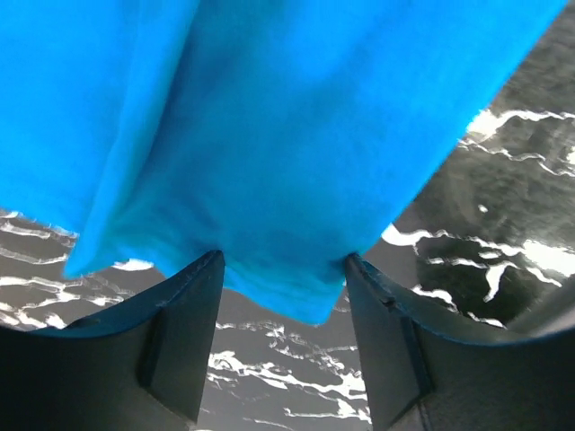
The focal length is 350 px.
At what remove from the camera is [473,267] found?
0.145 meters

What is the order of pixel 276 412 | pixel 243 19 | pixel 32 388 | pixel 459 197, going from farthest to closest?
pixel 276 412 → pixel 459 197 → pixel 243 19 → pixel 32 388

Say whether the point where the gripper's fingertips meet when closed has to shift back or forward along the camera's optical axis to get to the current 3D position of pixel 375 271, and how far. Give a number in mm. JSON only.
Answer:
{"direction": "back", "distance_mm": 27}

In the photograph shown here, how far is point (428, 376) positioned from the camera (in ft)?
0.207

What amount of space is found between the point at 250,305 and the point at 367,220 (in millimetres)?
82

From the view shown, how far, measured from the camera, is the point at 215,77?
0.109m

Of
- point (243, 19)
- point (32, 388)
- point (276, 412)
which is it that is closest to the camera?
point (32, 388)

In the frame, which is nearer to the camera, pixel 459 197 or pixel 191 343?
pixel 191 343

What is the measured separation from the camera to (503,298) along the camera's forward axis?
155mm

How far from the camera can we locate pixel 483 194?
123 mm

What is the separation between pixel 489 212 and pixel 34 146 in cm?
17.4

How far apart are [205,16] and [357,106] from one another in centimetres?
5.1

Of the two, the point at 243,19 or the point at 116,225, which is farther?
the point at 116,225

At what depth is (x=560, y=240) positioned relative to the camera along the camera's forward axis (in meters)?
0.131

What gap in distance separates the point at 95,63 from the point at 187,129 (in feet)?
0.112

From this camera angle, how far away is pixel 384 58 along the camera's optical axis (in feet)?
0.325

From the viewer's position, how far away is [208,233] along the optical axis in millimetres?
144

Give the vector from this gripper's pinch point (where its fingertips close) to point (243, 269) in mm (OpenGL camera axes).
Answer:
(-18, -3, -4)

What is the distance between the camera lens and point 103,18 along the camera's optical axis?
0.334 feet

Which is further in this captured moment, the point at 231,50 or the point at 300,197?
the point at 300,197

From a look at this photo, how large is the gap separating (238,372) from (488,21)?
221mm

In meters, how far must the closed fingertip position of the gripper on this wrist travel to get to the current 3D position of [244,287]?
0.026

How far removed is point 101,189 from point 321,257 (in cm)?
9.0

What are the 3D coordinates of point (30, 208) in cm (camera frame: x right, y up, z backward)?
(-11.3, 0.4, -15.2)

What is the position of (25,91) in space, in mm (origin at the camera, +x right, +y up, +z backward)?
(-91, 44, -120)

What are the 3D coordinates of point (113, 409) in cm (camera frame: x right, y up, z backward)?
(-3.2, -3.5, -6.3)

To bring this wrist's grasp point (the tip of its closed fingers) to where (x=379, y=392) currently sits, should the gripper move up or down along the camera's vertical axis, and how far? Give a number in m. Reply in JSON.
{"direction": "down", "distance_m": 0.029}
